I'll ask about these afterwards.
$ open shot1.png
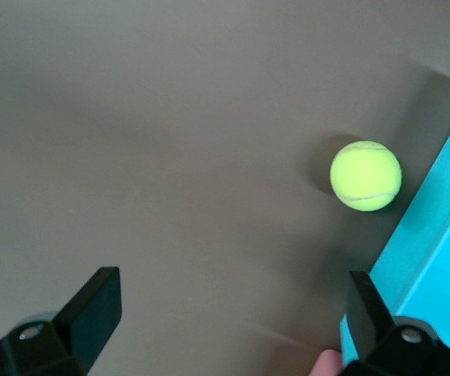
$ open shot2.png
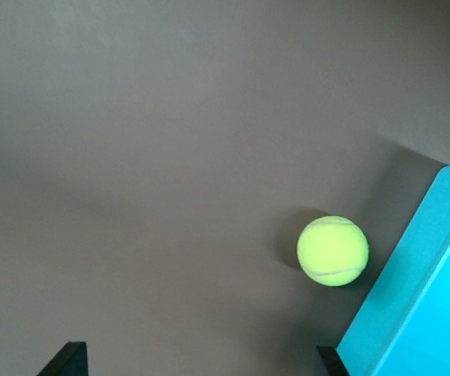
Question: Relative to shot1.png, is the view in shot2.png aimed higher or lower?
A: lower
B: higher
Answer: B

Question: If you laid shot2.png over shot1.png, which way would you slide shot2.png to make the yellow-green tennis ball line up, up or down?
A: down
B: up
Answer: B

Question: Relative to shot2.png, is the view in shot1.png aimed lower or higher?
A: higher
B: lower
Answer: B

